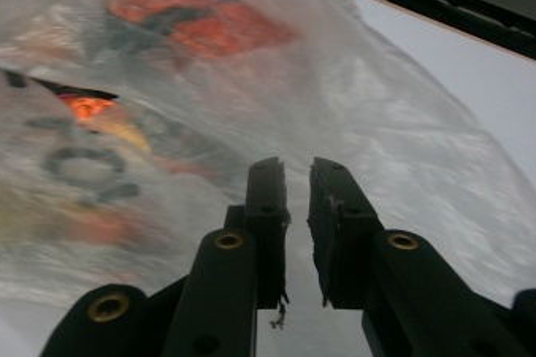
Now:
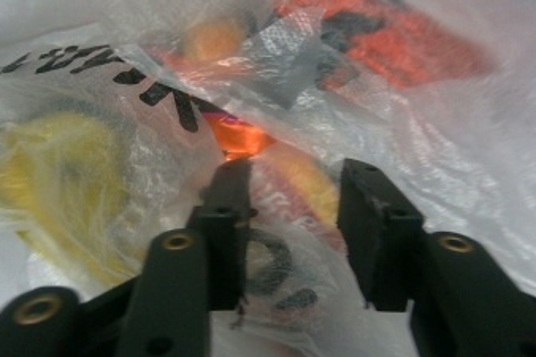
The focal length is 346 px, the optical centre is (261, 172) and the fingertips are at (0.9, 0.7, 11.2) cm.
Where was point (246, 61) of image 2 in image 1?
[80, 47]
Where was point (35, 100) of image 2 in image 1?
out of view
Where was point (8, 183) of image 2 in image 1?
out of view
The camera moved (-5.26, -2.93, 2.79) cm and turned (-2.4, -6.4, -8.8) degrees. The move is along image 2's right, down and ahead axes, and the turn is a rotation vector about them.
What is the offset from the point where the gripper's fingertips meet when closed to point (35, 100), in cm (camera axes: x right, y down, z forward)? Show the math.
In image 1: out of view, so can't triangulate
Estimated depth ≈ 14.6 cm
Right of the camera = (x - centre x) · depth / focal length = (35 - 261) · 14.6 / 346 = -9.5 cm
Down from the camera = (y - centre y) · depth / focal length = (100 - 172) · 14.6 / 346 = -3.0 cm
Offset = (right, down, depth) - fingertips = (-9.5, -3.0, 14.6) - (0.9, 0.7, 11.2) = (-10.4, -3.7, 3.4) cm
Between the fingers? no
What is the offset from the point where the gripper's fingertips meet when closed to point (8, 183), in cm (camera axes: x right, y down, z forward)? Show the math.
In image 1: out of view, so can't triangulate
Estimated depth ≈ 13.0 cm
Right of the camera = (x - centre x) · depth / focal length = (8 - 261) · 13.0 / 346 = -9.5 cm
Down from the camera = (y - centre y) · depth / focal length = (183 - 172) · 13.0 / 346 = 0.4 cm
Offset = (right, down, depth) - fingertips = (-9.5, 0.4, 13.0) - (0.9, 0.7, 11.2) = (-10.4, -0.3, 1.8) cm
Between the fingers? no
